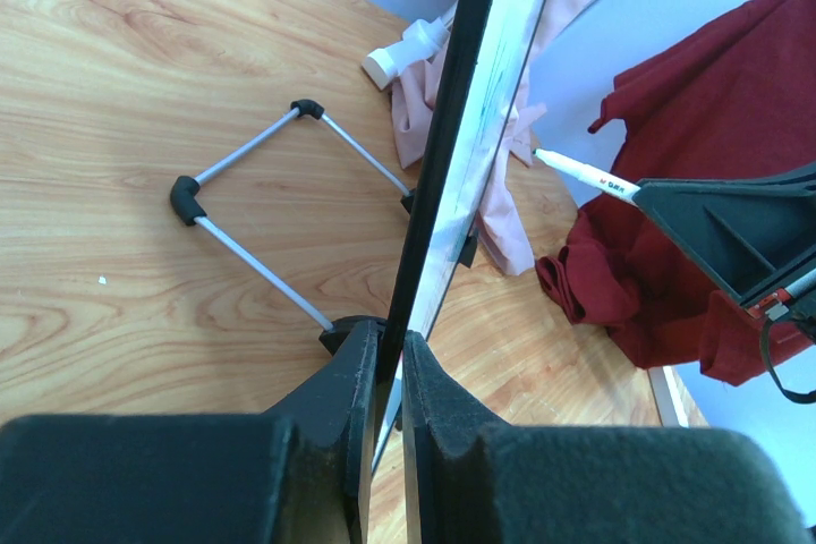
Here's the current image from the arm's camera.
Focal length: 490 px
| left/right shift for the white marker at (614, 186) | right 13 centimetres |
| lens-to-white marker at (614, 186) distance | 28 centimetres |
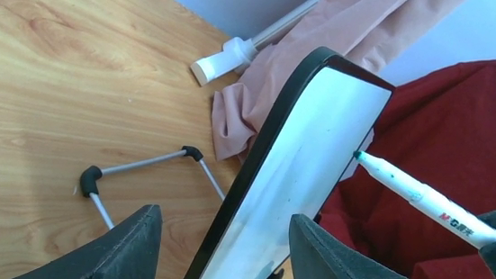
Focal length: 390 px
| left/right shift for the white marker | right 8 centimetres |
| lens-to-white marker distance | 15 centimetres |
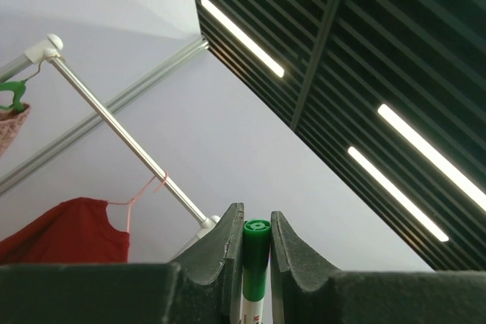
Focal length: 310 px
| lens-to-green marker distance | 13 centimetres |
